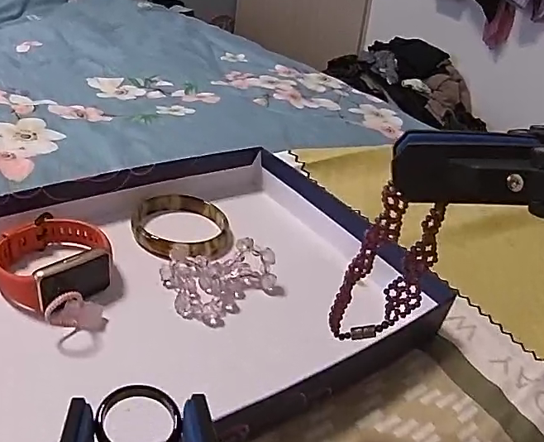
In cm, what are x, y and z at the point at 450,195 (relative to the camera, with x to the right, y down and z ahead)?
(5.7, -0.9, 15.5)

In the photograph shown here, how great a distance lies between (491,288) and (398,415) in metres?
0.156

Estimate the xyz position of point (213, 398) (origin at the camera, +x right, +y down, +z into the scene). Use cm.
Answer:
(-2.4, 7.9, 21.7)

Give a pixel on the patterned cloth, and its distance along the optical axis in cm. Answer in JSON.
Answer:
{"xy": [336, 437], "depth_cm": 21.4}

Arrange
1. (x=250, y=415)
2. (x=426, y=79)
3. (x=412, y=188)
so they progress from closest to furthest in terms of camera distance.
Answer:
(x=412, y=188) < (x=250, y=415) < (x=426, y=79)

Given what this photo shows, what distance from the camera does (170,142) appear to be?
1.963 ft

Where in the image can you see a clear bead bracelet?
(221,283)

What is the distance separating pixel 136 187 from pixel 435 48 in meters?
1.714

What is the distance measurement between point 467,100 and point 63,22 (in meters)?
1.375

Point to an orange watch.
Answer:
(47,266)

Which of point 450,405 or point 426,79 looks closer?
point 450,405

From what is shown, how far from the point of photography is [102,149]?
556mm

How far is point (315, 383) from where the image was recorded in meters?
0.206

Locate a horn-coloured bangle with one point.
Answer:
(180,227)

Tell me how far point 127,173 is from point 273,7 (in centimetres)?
240.4

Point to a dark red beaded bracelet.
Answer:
(385, 278)

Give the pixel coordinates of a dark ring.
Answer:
[137, 429]

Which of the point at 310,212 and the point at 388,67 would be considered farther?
the point at 388,67

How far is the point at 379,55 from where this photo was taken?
5.827ft

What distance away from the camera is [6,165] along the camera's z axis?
466 mm

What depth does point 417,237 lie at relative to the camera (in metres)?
0.382

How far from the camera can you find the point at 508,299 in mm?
340

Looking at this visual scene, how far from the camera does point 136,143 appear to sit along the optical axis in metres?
0.583
